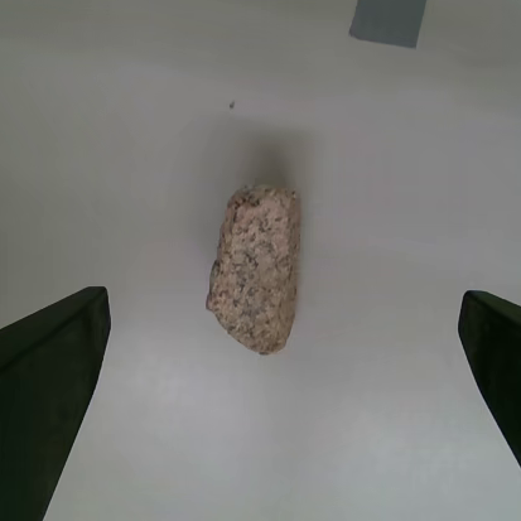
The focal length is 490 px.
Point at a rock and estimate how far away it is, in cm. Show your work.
Pixel: (252, 280)
Opposite edges: (245, 346), (268, 187)
Apparent size = sqrt((268 - 245)^2 + (346 - 187)^2) = 161 px
Real size: about 5.8 cm
Distance = focal length * real size / apparent size = 490 * 5.8 / 161 = 17.7 cm
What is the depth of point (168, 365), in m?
0.213
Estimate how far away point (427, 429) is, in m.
0.205
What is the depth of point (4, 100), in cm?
20.1
